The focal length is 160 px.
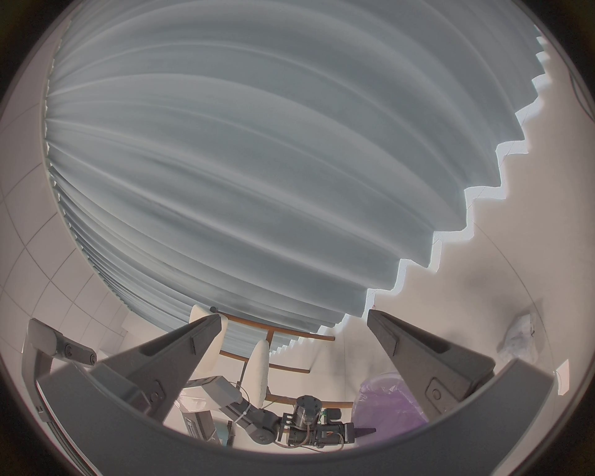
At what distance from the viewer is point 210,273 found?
26.66 inches

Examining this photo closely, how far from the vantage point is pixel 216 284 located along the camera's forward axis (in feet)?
2.276

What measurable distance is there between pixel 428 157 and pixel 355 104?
224mm

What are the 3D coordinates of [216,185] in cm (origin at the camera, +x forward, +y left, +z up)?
(47.0, 26.0, 16.9)

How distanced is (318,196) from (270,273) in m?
0.379

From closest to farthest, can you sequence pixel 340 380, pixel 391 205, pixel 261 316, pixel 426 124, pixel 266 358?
pixel 426 124, pixel 391 205, pixel 266 358, pixel 340 380, pixel 261 316

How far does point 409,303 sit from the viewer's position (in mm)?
496

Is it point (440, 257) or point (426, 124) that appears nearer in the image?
point (426, 124)

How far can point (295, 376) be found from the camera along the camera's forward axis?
100.4cm

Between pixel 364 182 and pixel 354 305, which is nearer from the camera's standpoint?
pixel 364 182

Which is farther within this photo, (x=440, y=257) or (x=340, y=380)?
(x=340, y=380)

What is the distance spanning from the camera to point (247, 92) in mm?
235

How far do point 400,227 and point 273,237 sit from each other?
0.390m

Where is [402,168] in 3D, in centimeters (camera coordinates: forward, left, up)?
(29.7, -23.3, 15.2)

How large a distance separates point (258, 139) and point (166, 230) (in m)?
0.532

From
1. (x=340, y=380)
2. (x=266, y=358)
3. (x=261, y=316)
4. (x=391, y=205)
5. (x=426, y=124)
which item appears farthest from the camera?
(x=261, y=316)

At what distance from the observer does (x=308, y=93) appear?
0.800ft

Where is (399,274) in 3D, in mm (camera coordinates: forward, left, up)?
(597, -434, -153)

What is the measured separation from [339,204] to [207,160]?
1.138 feet

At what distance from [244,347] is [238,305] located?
1.163 meters

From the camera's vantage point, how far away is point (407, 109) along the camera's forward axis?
0.853 ft

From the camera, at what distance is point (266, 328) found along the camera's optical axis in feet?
2.468

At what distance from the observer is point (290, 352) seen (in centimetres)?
125.7
